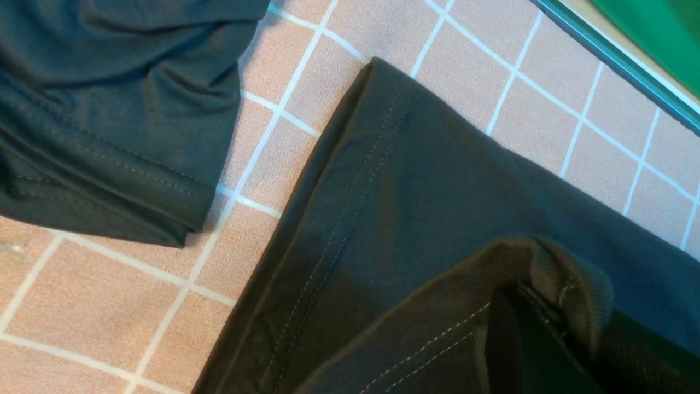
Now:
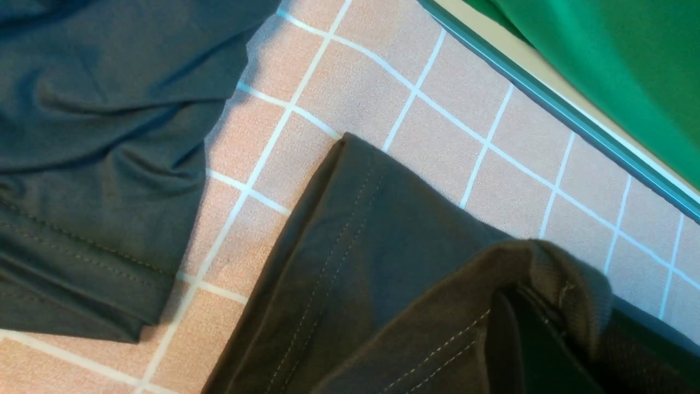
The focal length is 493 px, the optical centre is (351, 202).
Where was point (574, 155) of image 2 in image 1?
[602, 85]
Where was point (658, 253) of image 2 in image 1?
[683, 185]
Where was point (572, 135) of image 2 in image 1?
[600, 66]
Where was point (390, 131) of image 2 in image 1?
[418, 56]
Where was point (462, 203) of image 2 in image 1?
[488, 130]
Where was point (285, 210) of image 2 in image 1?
[315, 132]
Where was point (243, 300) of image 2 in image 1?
[277, 214]
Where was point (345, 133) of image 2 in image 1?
[373, 58]
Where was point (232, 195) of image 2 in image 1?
[265, 115]
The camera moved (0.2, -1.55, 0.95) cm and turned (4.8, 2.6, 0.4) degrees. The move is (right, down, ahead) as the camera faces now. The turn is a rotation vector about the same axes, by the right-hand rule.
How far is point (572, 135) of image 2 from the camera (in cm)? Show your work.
Match in image 1: (600, 66)
Lens distortion: small
With the camera's turn undone = (600, 66) rotated by (-4.8, -2.6, -0.4) degrees = (567, 110)
Parallax in y = 110 - 135 = -25 px
Pixels from centre = 110 - 202 = -92 px
Depth = (focal length * move down - pixels from centre * move ahead) / parallax = (493 * (-1.55) - (-92) * 0.95) / (-25) = (-764.15 - (-87.4)) / (-25) = -676.75 / (-25) = 27.1 cm
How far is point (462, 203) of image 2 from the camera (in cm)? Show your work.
Match in image 1: (488, 130)
Lens distortion: small
With the camera's turn undone = (488, 130) rotated by (-4.8, -2.6, -0.4) degrees = (463, 171)
Parallax in y = 171 - 203 = -32 px
Pixels from centre = 171 - 202 = -31 px
Depth = (focal length * move down - pixels from centre * move ahead) / parallax = (493 * (-1.55) - (-31) * 0.95) / (-32) = (-764.15 - (-29.45)) / (-32) = -734.7 / (-32) = 23.0 cm
